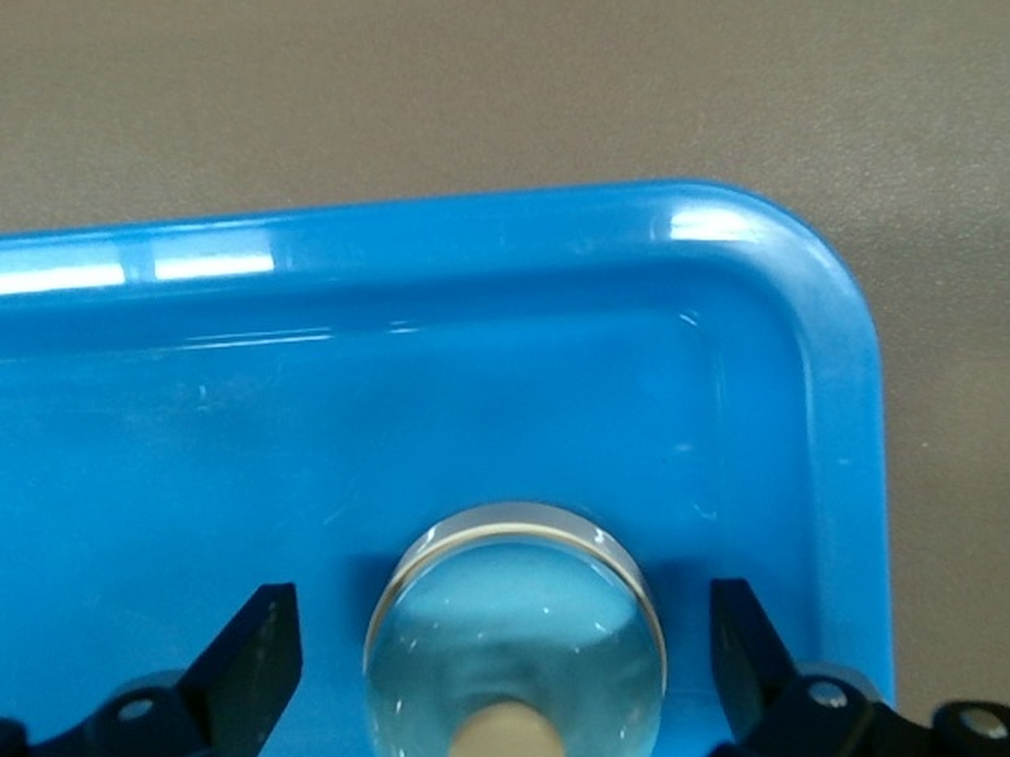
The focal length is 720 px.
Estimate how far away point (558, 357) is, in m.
0.156
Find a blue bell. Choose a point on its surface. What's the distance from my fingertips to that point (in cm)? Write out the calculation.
Where the fingertips would meet: at (503, 595), depth ≈ 16.4 cm
Blue bell: at (514, 637), depth ≈ 12.9 cm
Ahead = object depth − fingertip depth = 12.9 − 16.4 = -3.5 cm
Right of the fingertips ≈ 0.4 cm
Down from the fingertips ≈ -0.5 cm
Total distance = √(ahead² + right² + down²) = √((-3.5)² + 0.4² + (-0.5)²) = 3.6 cm
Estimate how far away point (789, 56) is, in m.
0.155
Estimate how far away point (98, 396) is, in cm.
15.9
